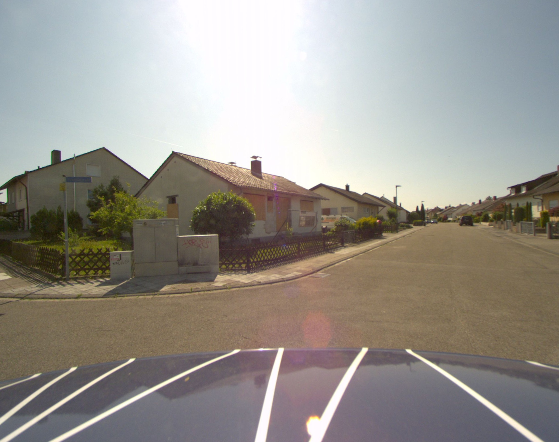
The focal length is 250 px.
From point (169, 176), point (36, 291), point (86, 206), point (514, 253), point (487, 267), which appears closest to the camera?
point (36, 291)

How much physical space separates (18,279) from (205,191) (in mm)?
8518

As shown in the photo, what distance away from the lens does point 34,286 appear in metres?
6.82

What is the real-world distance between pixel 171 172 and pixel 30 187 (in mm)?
17686

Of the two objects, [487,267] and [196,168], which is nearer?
[487,267]

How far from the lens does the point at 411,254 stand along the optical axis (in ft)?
37.2

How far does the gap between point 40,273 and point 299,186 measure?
1940 cm

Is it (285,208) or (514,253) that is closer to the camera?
(514,253)

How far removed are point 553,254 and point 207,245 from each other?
47.8ft

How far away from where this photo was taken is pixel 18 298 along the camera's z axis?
18.8 ft

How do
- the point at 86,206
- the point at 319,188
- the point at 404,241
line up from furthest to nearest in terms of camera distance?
the point at 319,188 > the point at 86,206 > the point at 404,241

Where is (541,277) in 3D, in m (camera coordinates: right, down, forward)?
(7.28, 1.57, 6.80)

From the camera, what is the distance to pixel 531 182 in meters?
40.2

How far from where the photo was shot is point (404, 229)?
33009 mm

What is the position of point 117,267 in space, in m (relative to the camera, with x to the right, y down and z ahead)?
(-4.32, 1.25, 6.66)

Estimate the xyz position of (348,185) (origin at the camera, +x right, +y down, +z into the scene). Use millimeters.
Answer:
(11432, -5889, 41036)

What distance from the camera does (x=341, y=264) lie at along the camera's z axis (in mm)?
9335

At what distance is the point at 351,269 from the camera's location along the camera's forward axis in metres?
8.45

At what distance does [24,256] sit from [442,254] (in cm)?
1697

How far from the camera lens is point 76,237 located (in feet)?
49.6

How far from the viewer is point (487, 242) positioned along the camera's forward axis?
51.8ft

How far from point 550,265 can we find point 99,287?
14249mm

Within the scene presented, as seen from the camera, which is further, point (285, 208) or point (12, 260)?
point (285, 208)
